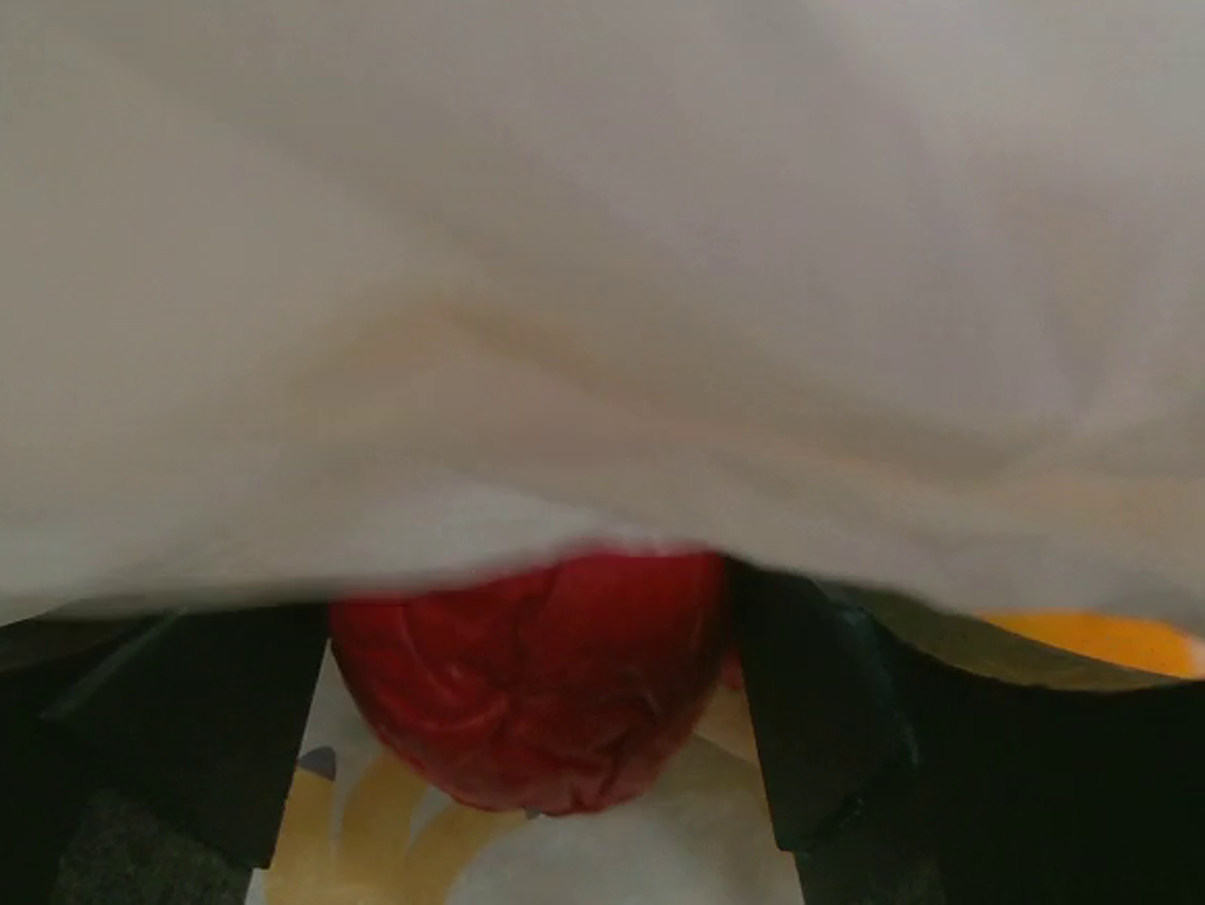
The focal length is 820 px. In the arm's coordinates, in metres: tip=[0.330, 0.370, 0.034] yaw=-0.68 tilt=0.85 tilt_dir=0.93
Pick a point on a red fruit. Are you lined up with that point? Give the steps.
Red fruit: pixel (545, 688)
Where the gripper would land if lowered vertically: (529, 505)
Offset right in the image ≈ 0.005 m
Offset up in the image ≈ -0.022 m
Image right, in the arm's axes = (cos(yaw), sin(yaw)) = (cos(-0.68), sin(-0.68)) = (0.778, -0.629)
Image up, in the arm's axes = (-sin(yaw), cos(yaw)) = (0.629, 0.778)
Move = offset right × image right + offset up × image up = 0.005 × (0.778, -0.629) + (-0.022) × (0.629, 0.778) = (-0.010, -0.020) m
New position = tip + move = (0.330, 0.370) + (-0.010, -0.020) = (0.320, 0.350) m
Distance to move = √((-0.010)² + (-0.020)²) = 0.022 m
Lined up (within 0.02 m)? 0.022 ≥ 0.02, so no
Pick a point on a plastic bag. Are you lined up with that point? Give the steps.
Plastic bag: pixel (328, 247)
Where the gripper would land if lowered vertically: (529, 505)
Offset right in the image ≈ -0.042 m
Offset up in the image ≈ 0.050 m
Image right, in the arm's axes = (cos(yaw), sin(yaw)) = (cos(-0.68), sin(-0.68)) = (0.778, -0.629)
Image up, in the arm's axes = (-sin(yaw), cos(yaw)) = (0.629, 0.778)
Move = offset right × image right + offset up × image up = -0.042 × (0.778, -0.629) + 0.050 × (0.629, 0.778) = (-0.001, 0.065) m
New position = tip + move = (0.330, 0.370) + (-0.001, 0.065) = (0.329, 0.435) m
Distance to move = √((-0.001)² + 0.065²) = 0.065 m
Lined up (within 0.02 m)? 0.065 ≥ 0.02, so no
